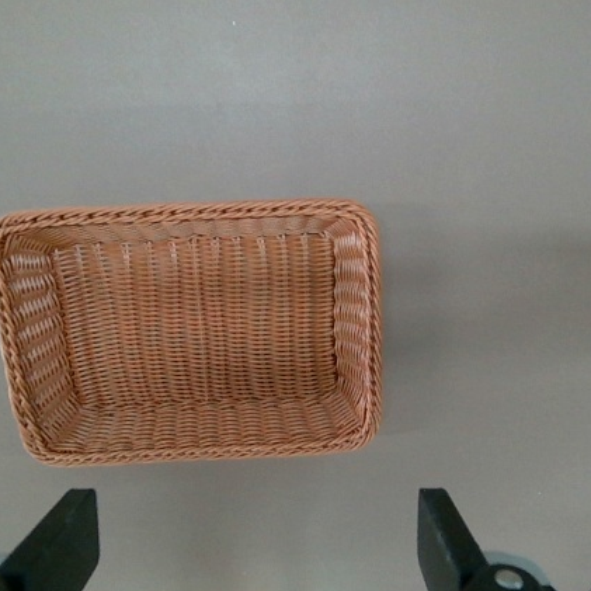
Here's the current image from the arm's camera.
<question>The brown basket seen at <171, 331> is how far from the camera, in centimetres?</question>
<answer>About 55.1 centimetres.</answer>
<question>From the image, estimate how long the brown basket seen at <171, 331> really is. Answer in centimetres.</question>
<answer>About 34.5 centimetres.</answer>
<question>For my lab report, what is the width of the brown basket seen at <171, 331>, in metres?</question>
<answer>About 0.242 metres.</answer>
